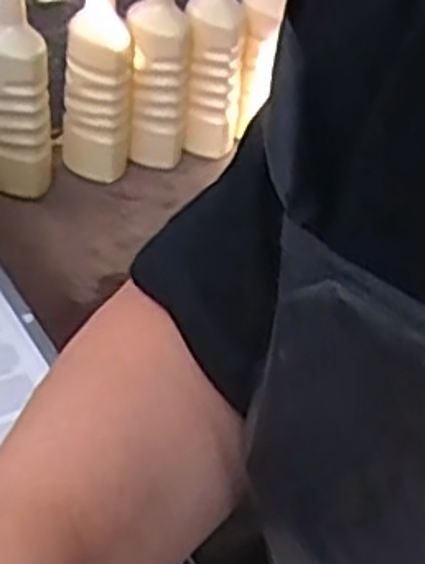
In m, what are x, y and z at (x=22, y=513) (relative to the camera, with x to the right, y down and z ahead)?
(-0.053, 0.065, 0.257)

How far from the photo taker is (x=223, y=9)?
114.1cm

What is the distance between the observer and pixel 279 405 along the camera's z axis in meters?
0.266

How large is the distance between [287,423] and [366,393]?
0.028m

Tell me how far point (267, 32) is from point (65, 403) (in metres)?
0.970

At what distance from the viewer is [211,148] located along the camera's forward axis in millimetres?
1207

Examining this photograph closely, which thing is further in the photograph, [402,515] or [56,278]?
[56,278]

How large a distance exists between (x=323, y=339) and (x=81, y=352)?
0.410 ft

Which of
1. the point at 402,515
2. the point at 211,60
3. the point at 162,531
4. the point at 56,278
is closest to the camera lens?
the point at 402,515

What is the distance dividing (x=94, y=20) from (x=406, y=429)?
89.1 centimetres

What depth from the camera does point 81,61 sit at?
1078 mm

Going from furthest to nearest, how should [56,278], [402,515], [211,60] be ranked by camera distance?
[211,60], [56,278], [402,515]

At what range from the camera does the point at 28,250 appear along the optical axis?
1048 mm

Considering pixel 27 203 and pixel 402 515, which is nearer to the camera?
pixel 402 515

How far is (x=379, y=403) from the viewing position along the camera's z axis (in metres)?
0.244

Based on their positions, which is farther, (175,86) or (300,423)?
(175,86)

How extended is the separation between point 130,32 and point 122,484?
86.9cm

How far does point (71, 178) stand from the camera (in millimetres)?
1147

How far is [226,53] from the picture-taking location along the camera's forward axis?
1157 millimetres

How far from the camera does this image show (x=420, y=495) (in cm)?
24.1

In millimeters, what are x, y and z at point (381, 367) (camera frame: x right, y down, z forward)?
(42, 22, 242)

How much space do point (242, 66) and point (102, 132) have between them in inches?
7.37

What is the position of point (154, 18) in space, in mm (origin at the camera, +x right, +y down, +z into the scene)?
(-68, -298, 1107)
